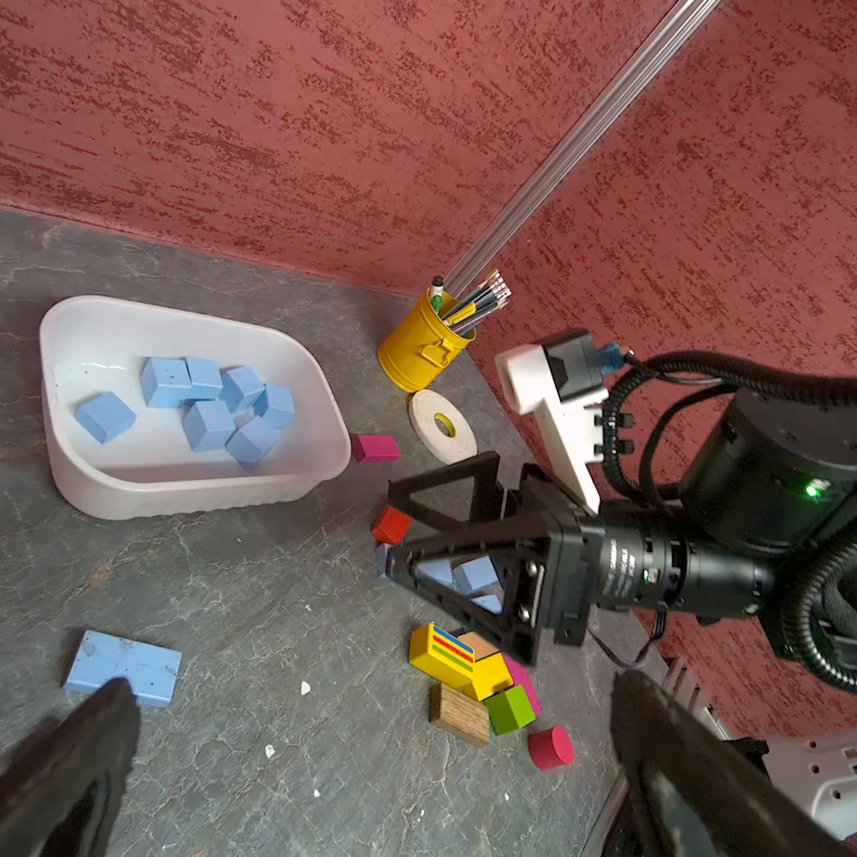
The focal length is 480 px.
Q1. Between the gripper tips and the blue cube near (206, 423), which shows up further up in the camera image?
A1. The blue cube near (206, 423)

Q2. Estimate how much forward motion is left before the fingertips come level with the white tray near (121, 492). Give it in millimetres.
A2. About 190 millimetres

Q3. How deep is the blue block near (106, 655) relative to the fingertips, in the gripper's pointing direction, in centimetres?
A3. About 13.9 centimetres

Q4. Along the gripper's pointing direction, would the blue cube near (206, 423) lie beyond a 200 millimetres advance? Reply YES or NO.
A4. YES

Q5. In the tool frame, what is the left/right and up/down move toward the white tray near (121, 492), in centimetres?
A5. 16.0 centimetres left, 8.4 centimetres down

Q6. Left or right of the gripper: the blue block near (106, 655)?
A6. Left

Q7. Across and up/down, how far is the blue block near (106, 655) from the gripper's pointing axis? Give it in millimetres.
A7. 163 millimetres left, 161 millimetres down

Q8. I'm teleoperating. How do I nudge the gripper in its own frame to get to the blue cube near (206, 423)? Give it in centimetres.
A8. 14.3 centimetres left, 9.6 centimetres down, 30.4 centimetres forward

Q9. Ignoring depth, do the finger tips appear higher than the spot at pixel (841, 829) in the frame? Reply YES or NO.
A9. YES

